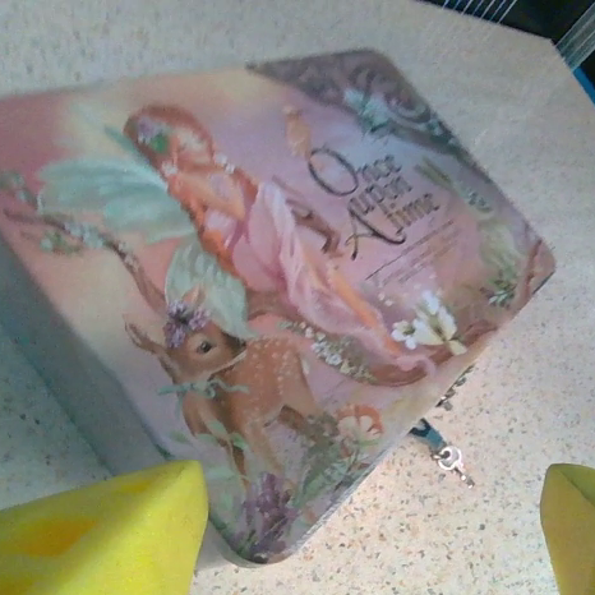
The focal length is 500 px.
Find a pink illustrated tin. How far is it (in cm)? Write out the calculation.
Position in the image: (277, 256)
Opposite edges: (102, 83), (399, 438)
Apparent size = √((399 - 102)² + (438 - 83)²) = 463 px
Physical size ≈ 17.7 cm
Depth = focal length × physical size / apparent size = 500 × 17.7 / 463 = 19.1 cm
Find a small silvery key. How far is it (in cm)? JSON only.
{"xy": [452, 462], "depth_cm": 29.6}
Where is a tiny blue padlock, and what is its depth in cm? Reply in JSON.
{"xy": [427, 433], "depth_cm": 29.5}
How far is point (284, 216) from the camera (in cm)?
20.6
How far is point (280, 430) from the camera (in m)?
0.161
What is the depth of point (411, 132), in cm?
28.2
